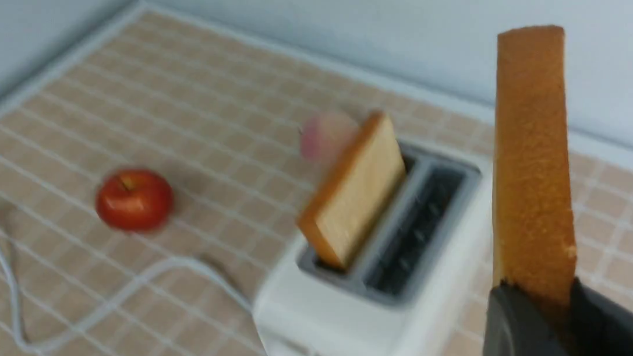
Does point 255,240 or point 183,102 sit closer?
point 255,240

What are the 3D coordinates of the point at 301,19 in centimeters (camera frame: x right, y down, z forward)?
(-2.1, -22.8, 77.0)

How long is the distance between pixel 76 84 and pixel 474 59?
540 mm

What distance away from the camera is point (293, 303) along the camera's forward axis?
365 mm

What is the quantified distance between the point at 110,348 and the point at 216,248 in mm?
141

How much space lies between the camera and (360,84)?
0.693 metres

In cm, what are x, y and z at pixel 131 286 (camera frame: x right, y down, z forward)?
(-19.3, 11.4, 55.6)

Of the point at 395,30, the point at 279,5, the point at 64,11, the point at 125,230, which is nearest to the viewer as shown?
the point at 125,230

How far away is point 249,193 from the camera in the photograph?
24.07 inches

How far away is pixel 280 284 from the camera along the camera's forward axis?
0.367 m

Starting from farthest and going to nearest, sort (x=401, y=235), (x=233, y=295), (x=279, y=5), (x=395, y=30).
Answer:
(x=279, y=5)
(x=395, y=30)
(x=233, y=295)
(x=401, y=235)

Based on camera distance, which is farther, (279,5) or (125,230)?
(279,5)

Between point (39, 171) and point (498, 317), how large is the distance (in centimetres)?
68.2

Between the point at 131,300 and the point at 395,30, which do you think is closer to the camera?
the point at 131,300

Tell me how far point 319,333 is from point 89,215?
0.375 meters

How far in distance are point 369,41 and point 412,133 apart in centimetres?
17.2

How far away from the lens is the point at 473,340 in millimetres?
487

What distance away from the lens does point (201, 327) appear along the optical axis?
1.716ft

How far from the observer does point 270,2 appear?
774 millimetres

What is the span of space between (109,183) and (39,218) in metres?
0.121

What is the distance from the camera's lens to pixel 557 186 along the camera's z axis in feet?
0.338

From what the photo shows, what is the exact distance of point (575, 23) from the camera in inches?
22.21

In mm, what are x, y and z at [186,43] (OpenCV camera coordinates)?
(-189, -195, 781)
